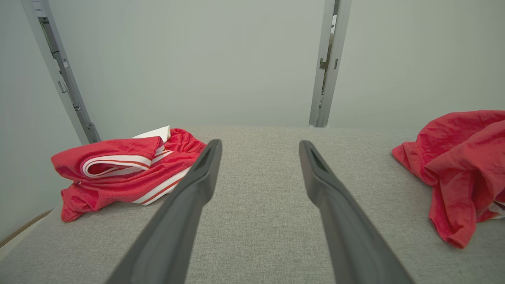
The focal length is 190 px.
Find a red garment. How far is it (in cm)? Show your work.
Position in the image: (121, 170)
Endpoints: (124, 139), (138, 202)
Span in pixels = √((138 - 124)² + (202 - 139)²) = 65 px
Actual span ≈ 9.3 cm
Depth = focal length × actual span / span in pixels = 190 × 9.3 / 65 = 27.2 cm
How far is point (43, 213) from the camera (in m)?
0.516
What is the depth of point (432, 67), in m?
0.655
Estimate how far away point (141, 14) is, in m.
0.633
